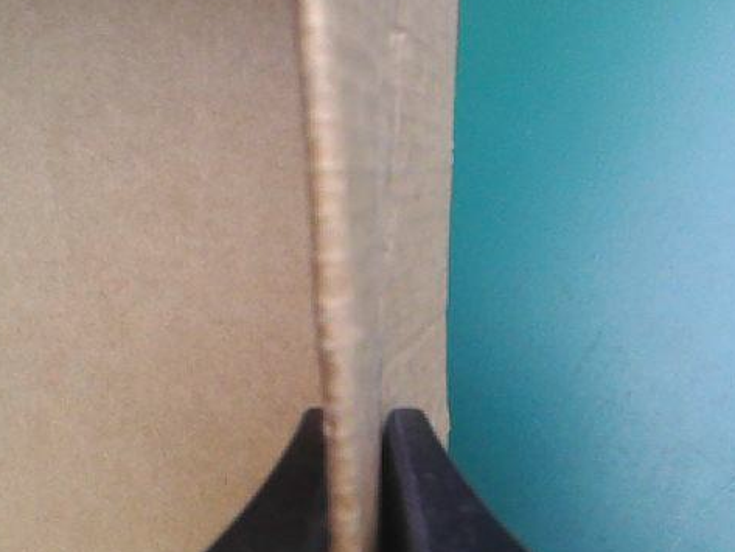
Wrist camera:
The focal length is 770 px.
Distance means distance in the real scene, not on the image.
The spot at pixel (557, 425) and the spot at pixel (496, 45) sit about 0.224 metres from each other.
Seen from the camera, the spot at pixel (557, 425) lies at a depth of 0.379 metres.
Relative to the camera, the spot at pixel (684, 484) sits at a depth of 0.354 metres.
In camera coordinates, the spot at pixel (496, 45) has a depth of 0.457 metres.
The segment joining the spot at pixel (611, 30) and the spot at pixel (684, 484) has a length of 0.248 metres.
Judging by eye, the spot at pixel (449, 330) is 0.411 metres from the camera.
